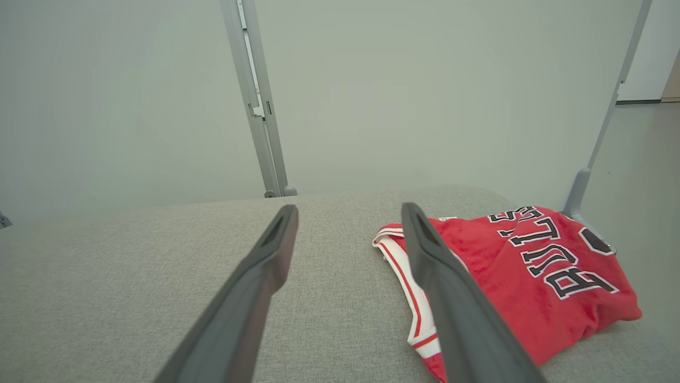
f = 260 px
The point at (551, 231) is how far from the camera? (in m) That's 0.280 meters.
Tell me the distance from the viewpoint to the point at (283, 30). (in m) 0.638 meters, roughly.
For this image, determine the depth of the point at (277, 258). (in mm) 85 millimeters or so.
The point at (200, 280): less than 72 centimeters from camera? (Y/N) Y
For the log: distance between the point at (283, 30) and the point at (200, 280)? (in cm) 60.0 centimeters or so.
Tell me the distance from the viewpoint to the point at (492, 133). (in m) Estimated at 0.752 meters.
